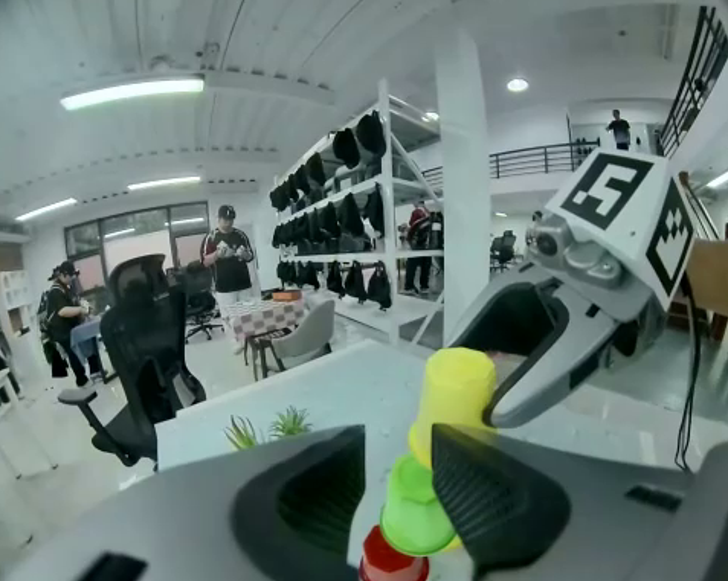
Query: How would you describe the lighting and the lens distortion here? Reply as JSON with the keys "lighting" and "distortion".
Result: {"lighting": "bright indoor lighting", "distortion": "strong wide-angle curvature"}
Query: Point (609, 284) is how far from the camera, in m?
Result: 0.1
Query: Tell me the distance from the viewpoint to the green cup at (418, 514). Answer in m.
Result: 0.1
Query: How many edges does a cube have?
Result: 12 edges
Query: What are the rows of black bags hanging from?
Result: A tall white shelving rack
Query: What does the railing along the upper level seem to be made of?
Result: Metal
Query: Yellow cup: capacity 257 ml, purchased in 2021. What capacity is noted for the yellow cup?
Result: 257 ml
